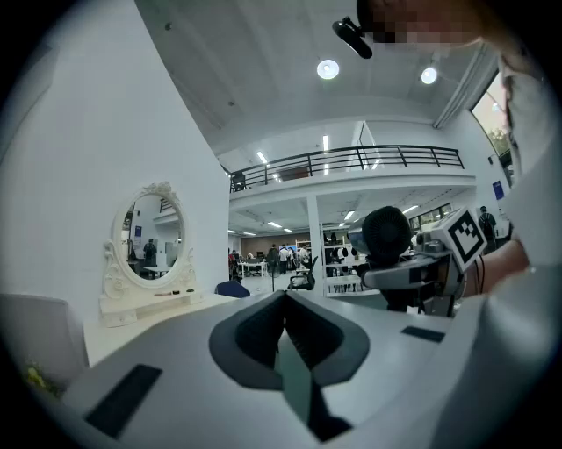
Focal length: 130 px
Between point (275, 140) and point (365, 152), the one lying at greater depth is point (275, 140).
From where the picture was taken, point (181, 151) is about 0.84 m away.
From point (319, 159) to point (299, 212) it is 1.72 m.
